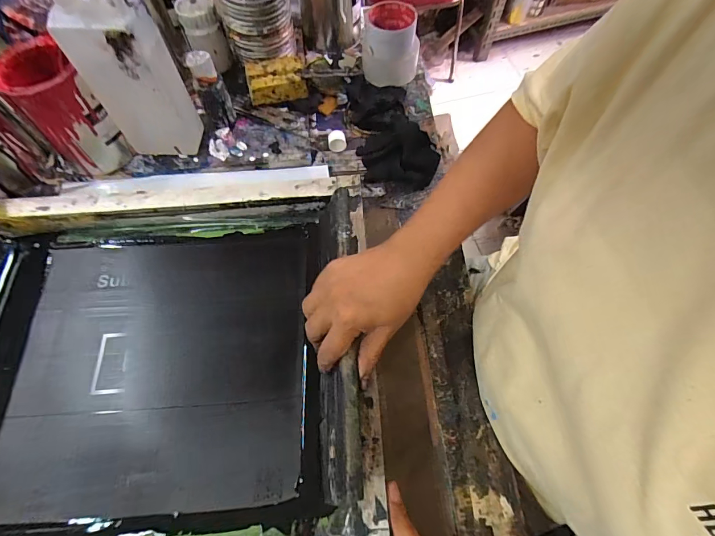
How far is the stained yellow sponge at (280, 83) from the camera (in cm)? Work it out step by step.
Endpoints: (245, 77), (303, 68)
Physical size ≈ 9.7 cm
Size in pixels = √((303 - 245)² + (77 - 68)²) = 59 px
Focal length ≈ 380 px
Distance from the camera = focal length · physical size / size in pixels = 380 · 9.7 / 59 = 62.5 cm
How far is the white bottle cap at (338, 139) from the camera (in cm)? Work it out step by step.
Endpoints: (337, 129), (337, 152)
Physical size ≈ 3.6 cm
Size in pixels = 152 - 129 = 23 px
Distance from the camera = focal length · physical size / size in pixels = 380 · 3.6 / 23 = 59.5 cm
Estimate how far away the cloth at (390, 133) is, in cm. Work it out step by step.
Endpoints: (362, 74), (397, 188)
Physical size ≈ 18.7 cm
Size in pixels = √((397 - 362)² + (188 - 74)²) = 119 px
Distance from the camera = focal length · physical size / size in pixels = 380 · 18.7 / 119 = 59.7 cm
